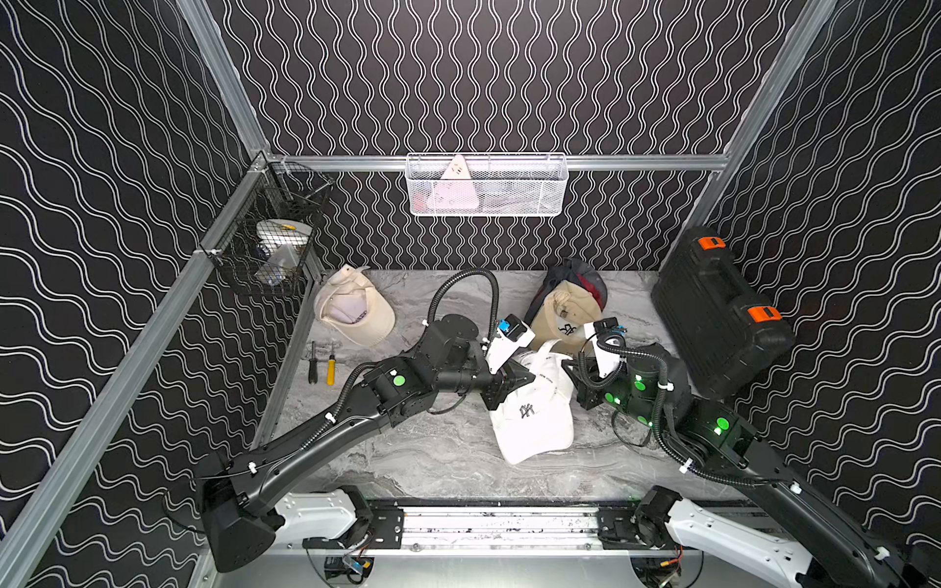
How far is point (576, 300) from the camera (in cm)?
101.3
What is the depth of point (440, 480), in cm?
82.7
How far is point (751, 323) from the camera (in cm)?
76.6
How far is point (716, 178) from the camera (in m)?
0.972
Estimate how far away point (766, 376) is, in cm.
81.9
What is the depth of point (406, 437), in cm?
88.7
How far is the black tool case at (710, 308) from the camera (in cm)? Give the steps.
True size ~ 24.5 cm
Edges: (671, 333), (749, 282)
Size in pixels = sqrt((749 - 671)**2 + (333 - 282)**2) = 93 px
Focal length ~ 370 px
Distance from the camera = focal length * true size / size in pixels = 370 * 24.5 / 93 = 97.5 cm
